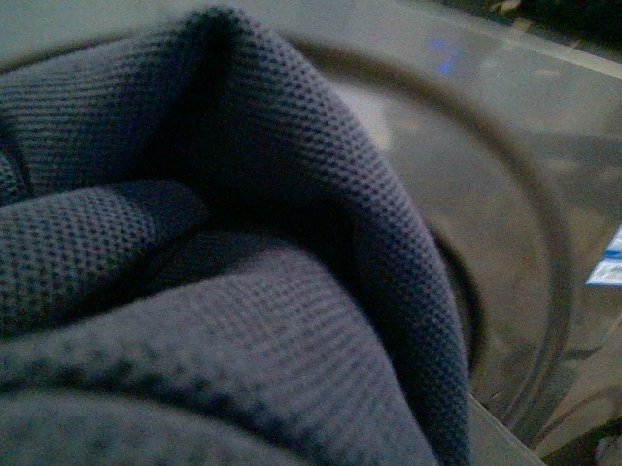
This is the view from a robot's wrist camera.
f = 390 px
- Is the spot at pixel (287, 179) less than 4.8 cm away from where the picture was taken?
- Nope
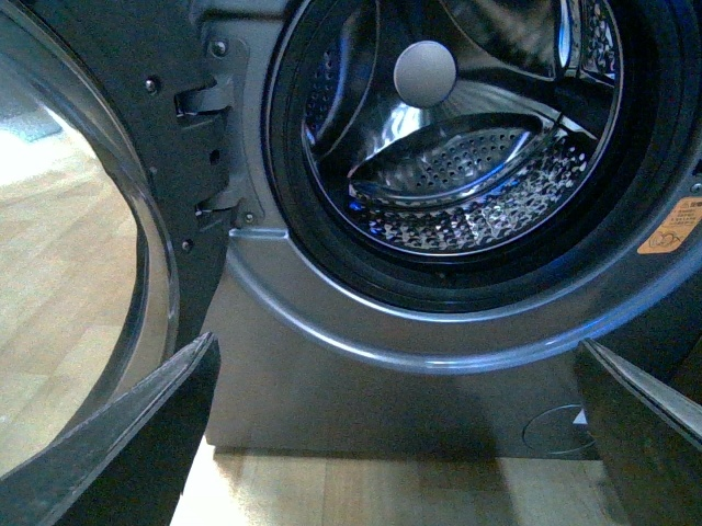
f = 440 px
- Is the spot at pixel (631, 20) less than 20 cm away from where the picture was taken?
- Nope
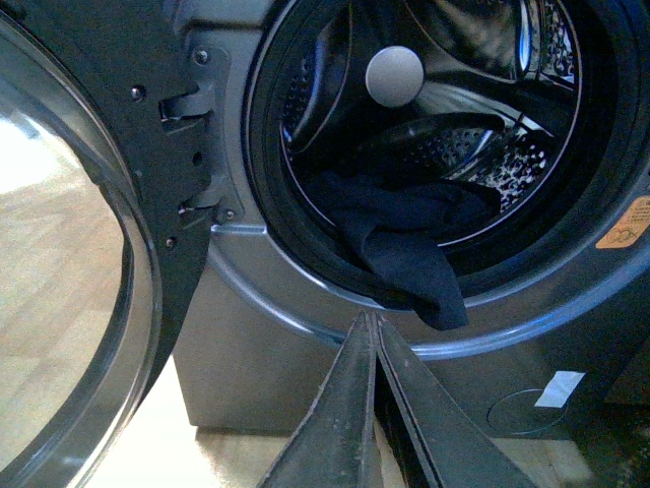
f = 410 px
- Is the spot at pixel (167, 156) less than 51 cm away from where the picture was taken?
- Yep
